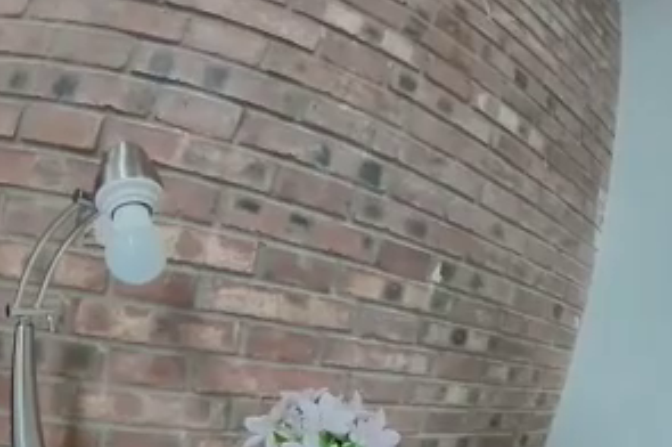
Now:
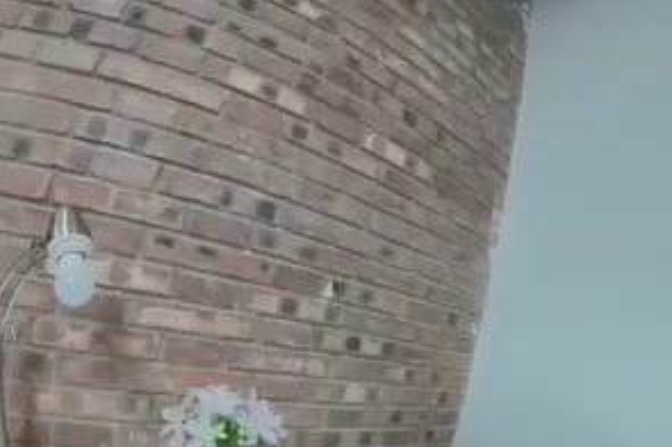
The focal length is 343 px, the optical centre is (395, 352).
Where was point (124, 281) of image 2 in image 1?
[196, 255]
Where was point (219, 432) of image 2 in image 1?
out of view
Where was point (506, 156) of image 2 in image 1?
[610, 131]
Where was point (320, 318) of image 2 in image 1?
[426, 306]
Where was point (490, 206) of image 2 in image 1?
[597, 185]
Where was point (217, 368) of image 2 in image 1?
[308, 365]
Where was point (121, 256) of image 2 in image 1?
[193, 222]
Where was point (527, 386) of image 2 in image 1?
[636, 390]
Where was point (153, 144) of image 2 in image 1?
[234, 85]
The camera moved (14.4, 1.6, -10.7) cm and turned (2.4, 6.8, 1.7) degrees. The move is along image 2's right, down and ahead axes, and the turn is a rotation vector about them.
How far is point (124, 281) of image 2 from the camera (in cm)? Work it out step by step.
In image 1: (196, 255)
Lens distortion: too large to triangulate
Depth by eye: about 49.3 cm
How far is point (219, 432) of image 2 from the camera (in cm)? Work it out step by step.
In image 1: out of view, so can't triangulate
Depth by eye: about 45.8 cm
